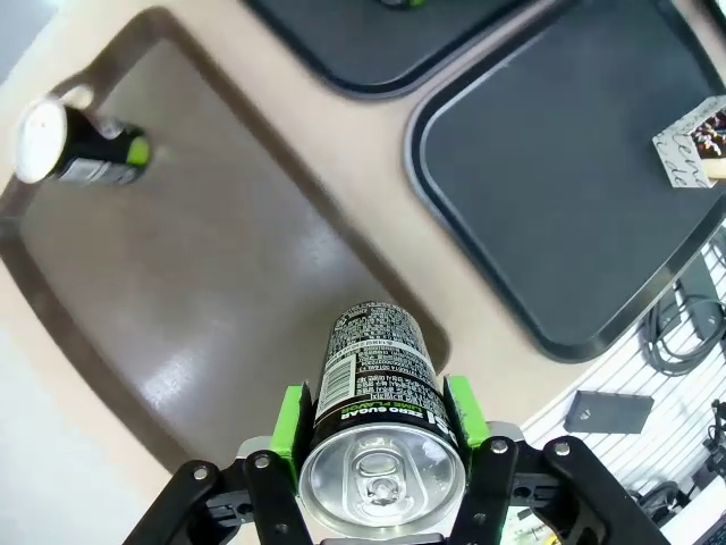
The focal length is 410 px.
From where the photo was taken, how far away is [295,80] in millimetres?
292

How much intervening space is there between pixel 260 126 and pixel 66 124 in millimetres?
148

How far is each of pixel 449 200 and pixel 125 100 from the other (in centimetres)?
28.8

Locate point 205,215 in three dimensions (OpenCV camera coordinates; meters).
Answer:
(-0.125, -0.050, 0.310)

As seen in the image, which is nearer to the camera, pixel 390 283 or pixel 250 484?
pixel 250 484

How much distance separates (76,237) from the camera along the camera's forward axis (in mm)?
315

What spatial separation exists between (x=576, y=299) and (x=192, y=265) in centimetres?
32.6

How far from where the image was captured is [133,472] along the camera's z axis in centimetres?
36.9

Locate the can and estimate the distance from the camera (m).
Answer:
(381,375), 0.132 m

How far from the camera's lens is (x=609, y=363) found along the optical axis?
49.8cm

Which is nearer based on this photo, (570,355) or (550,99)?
(550,99)

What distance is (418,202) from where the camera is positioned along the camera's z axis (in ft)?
1.017

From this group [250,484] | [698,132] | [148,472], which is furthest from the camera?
[148,472]

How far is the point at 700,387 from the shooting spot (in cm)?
51.0

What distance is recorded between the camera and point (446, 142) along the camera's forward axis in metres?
0.299

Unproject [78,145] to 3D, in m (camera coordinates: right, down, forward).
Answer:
(-0.176, -0.082, 0.204)

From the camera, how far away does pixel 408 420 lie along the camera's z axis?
0.355 feet

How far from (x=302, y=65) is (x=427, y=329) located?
23.3 centimetres
